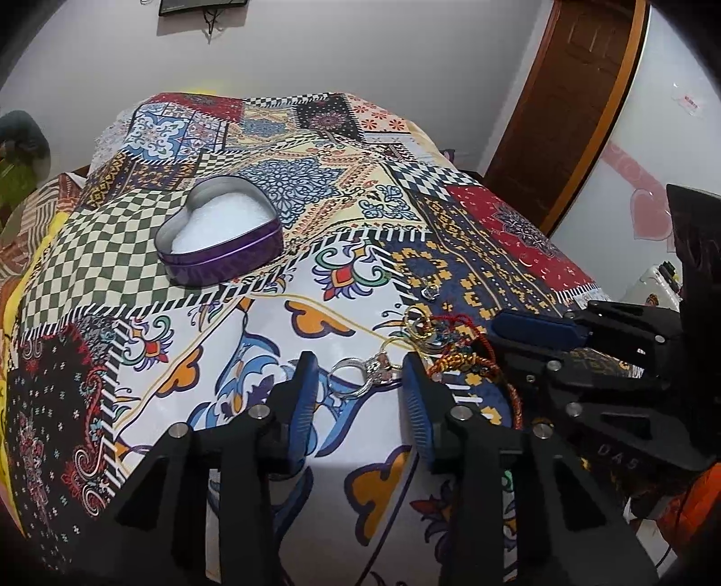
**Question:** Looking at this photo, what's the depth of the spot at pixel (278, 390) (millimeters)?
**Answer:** Seen from the camera, the spot at pixel (278, 390) lies at a depth of 90 millimeters.

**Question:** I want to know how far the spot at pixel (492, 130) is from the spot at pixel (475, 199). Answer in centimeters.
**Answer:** Taking depth into account, the spot at pixel (492, 130) and the spot at pixel (475, 199) are 200.4 centimeters apart.

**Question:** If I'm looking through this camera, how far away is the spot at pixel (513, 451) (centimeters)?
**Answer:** The spot at pixel (513, 451) is at a depth of 6.1 centimeters.

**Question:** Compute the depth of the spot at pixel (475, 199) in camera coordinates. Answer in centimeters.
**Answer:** The range from the camera to the spot at pixel (475, 199) is 33.3 centimeters.

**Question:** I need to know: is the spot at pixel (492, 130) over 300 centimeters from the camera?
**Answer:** No.

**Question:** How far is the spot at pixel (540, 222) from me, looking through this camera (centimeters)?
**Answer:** Looking through the camera, the spot at pixel (540, 222) is about 153.4 centimeters away.

